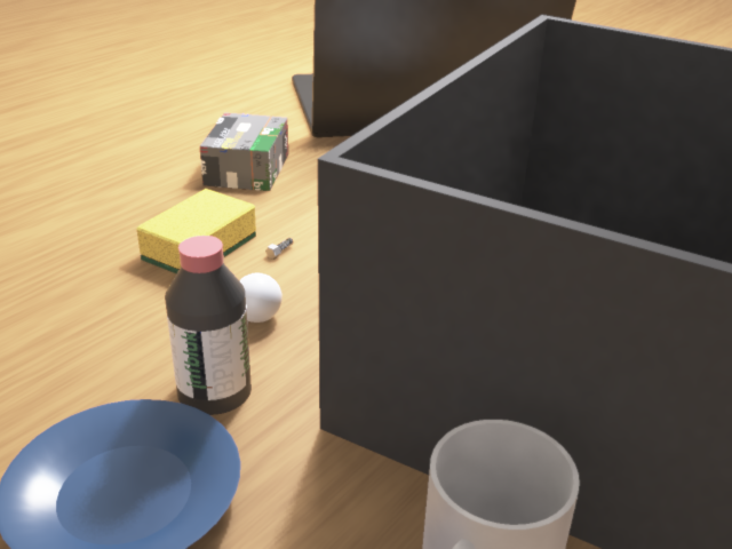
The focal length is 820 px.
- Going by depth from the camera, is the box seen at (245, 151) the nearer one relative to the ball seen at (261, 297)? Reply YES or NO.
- NO
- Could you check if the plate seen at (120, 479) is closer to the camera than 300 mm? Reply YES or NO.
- NO
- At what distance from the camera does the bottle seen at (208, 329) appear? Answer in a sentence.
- The bottle seen at (208, 329) has a depth from the camera of 583 mm.
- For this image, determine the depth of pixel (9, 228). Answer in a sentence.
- Pixel (9, 228) lies at roughly 856 mm from the camera.
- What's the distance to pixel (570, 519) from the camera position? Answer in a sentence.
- Pixel (570, 519) appears at a camera distance of 424 mm.
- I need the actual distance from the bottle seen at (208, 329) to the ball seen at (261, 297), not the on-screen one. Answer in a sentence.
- distance from the bottle seen at (208, 329) to the ball seen at (261, 297) is roughly 121 mm
